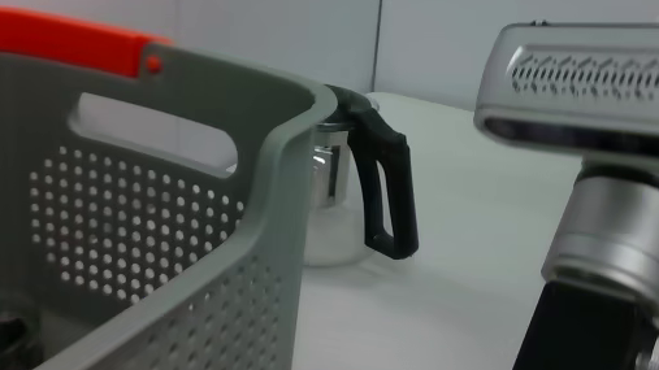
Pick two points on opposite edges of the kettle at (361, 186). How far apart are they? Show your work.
Physical size ≈ 12.9 cm
Edge pixels: (361, 95), (361, 259)
Apparent size = 259 − 95 = 164 px
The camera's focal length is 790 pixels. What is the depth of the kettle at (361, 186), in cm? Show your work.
Depth = focal length × physical size ÷ apparent size = 790 × 12.9 ÷ 164 = 62.1 cm
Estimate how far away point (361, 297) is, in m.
0.557
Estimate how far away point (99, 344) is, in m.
0.232
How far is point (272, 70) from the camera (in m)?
0.385
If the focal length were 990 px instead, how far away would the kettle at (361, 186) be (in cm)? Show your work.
Depth = focal length × physical size ÷ apparent size = 990 × 12.9 ÷ 164 = 77.9 cm
